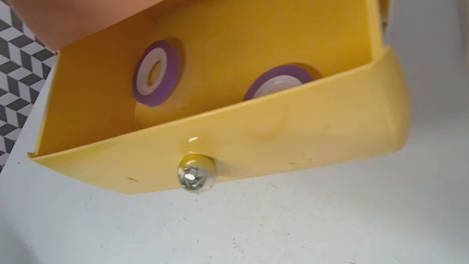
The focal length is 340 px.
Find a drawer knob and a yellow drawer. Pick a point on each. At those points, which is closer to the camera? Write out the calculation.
Drawer knob: pixel (196, 168), depth: about 18.6 cm
Yellow drawer: pixel (290, 7), depth: about 23.9 cm
Compare the depths: 18.6 < 23.9
Closer to the camera: drawer knob
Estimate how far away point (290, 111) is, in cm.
14.3
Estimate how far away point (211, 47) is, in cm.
26.8
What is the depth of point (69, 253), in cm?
42.6
